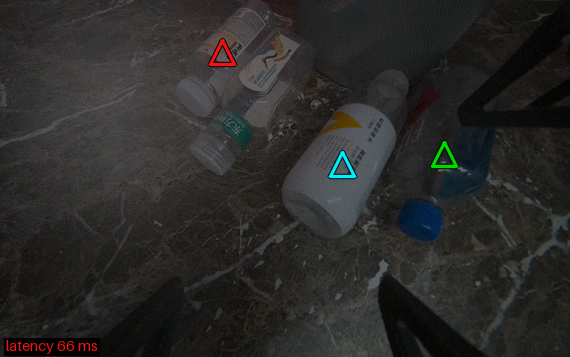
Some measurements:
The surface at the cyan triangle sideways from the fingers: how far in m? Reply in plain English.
About 0.050 meters right.
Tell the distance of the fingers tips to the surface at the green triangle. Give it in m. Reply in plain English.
Around 0.176 meters to the surface at the green triangle.
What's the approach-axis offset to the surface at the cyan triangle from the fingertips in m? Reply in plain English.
It's 0.076 meters.
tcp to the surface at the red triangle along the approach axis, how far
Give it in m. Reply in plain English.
0.178 meters or so.
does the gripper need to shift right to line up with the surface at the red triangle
No.
